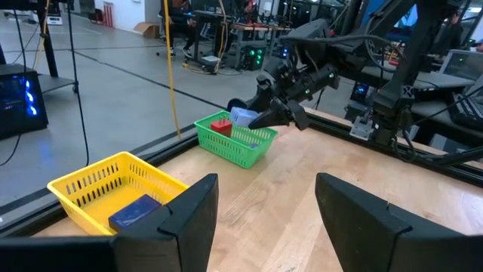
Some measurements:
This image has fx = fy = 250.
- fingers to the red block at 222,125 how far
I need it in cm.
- 42.4 cm.
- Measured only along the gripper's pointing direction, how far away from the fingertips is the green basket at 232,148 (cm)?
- 36.0 cm.
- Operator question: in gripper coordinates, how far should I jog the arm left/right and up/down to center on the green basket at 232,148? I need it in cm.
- Left by 3.5 cm and down by 13.1 cm.
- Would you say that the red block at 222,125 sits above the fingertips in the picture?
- Yes.
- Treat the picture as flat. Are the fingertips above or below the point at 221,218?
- Above.
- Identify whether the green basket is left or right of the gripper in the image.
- Left.
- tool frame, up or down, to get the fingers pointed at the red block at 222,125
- Down.
